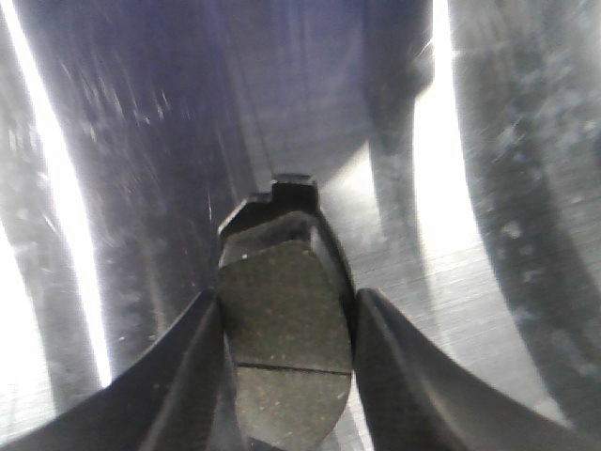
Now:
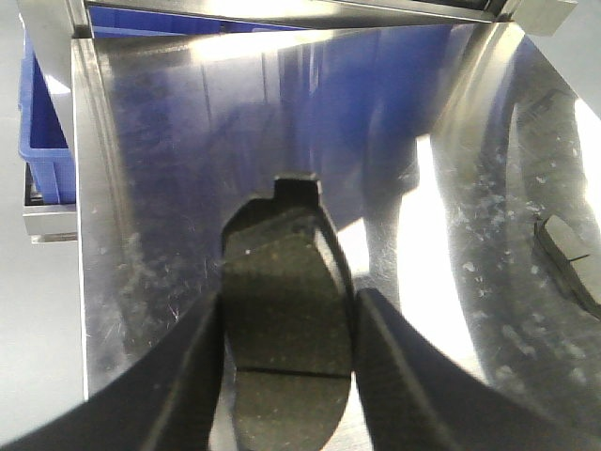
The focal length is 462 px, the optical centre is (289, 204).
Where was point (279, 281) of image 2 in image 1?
moved
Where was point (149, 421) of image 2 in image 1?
on the gripper
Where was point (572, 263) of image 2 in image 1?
out of view
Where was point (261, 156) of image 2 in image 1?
[170, 31]
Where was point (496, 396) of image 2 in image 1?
on the gripper
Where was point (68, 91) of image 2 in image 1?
out of view
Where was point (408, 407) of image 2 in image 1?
on the gripper
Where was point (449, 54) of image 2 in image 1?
out of view
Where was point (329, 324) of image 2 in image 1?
moved
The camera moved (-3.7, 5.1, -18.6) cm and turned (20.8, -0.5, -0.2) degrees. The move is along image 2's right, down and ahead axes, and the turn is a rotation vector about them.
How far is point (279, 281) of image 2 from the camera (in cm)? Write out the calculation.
Same point in image 1: it moved, so can't triangulate
Depth by eye ≈ 11.1 cm
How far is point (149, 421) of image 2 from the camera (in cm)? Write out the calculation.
Same point in image 1: it moves with the camera, so can't triangulate
Depth by eye ≈ 6.3 cm
